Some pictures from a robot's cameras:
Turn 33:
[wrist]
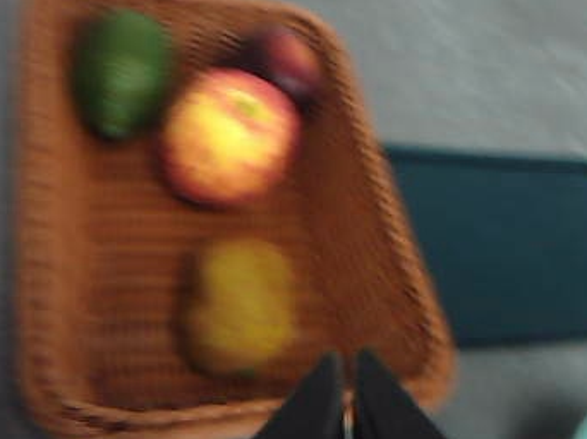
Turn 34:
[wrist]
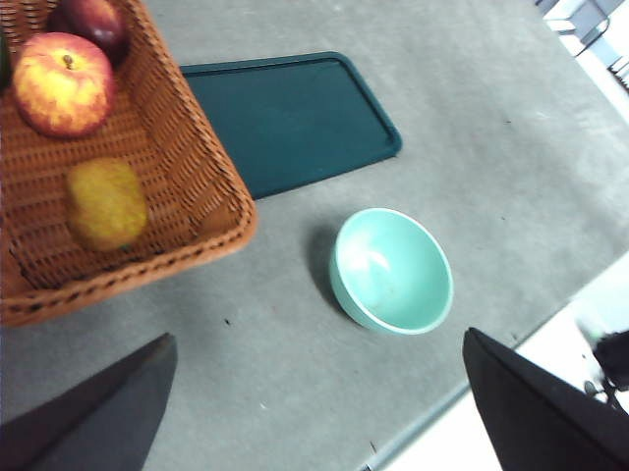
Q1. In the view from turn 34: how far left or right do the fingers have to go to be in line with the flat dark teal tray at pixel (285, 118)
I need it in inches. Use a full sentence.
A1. To line the gripper up with the flat dark teal tray at pixel (285, 118), it needs to move 1.6 inches left.

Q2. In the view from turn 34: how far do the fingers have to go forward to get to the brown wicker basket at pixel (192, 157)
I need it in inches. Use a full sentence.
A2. The gripper's remaining advance to be level with the brown wicker basket at pixel (192, 157) is 10.7 inches.

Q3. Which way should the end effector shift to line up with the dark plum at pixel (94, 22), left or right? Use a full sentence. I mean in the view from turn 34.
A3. The side of the gripper that the dark plum at pixel (94, 22) is on is the left.

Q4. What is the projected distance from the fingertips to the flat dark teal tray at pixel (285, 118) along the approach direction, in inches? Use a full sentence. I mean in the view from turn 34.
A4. Looking down the gripper's axis, the fingertips are behind the flat dark teal tray at pixel (285, 118) by 16.0 inches.

